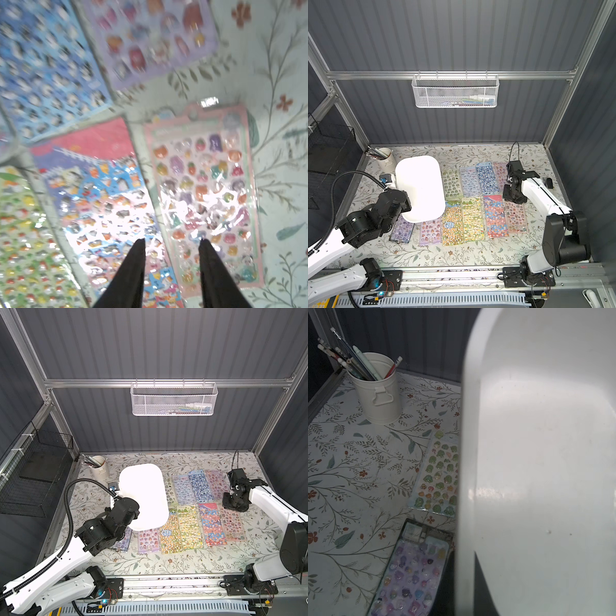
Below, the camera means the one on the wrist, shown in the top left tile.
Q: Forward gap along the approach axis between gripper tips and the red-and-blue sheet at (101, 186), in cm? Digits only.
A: 7.8
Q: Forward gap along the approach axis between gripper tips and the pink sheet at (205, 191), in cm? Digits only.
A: 7.6
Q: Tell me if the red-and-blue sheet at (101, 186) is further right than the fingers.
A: no
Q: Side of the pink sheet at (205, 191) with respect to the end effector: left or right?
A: right
